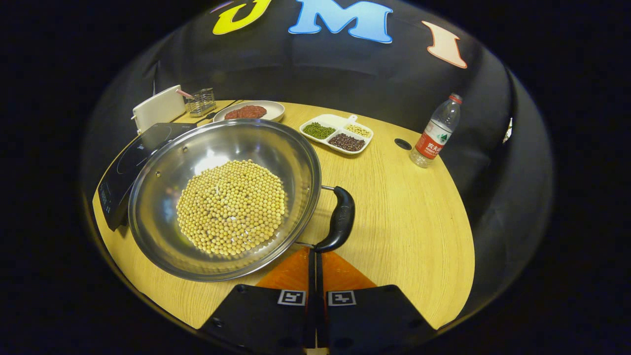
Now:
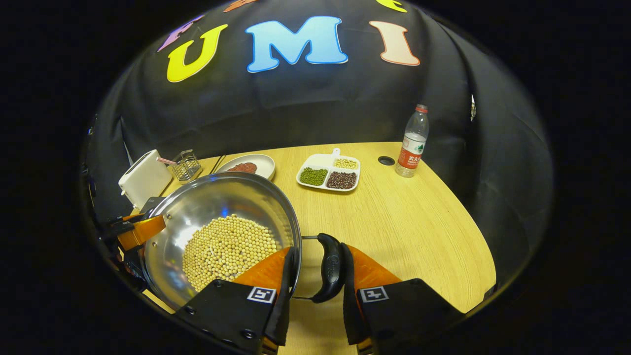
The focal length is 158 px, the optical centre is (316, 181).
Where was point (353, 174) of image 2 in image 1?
[361, 141]
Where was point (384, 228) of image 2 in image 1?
[373, 205]
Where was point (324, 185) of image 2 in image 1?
[326, 141]
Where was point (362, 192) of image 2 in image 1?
[365, 161]
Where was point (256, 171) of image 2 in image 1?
[266, 115]
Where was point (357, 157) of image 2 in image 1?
[373, 129]
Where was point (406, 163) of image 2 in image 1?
[423, 150]
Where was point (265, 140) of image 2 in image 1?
[286, 95]
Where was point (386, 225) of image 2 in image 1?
[377, 203]
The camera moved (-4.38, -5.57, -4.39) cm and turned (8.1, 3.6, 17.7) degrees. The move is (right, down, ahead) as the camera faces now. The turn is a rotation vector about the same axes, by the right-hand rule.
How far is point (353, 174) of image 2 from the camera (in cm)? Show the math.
In image 1: (361, 141)
Lens distortion: too large to triangulate
Depth ≈ 41.7 cm
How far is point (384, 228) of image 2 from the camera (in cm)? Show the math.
In image 1: (373, 205)
Lens distortion: too large to triangulate
Depth ≈ 28.4 cm
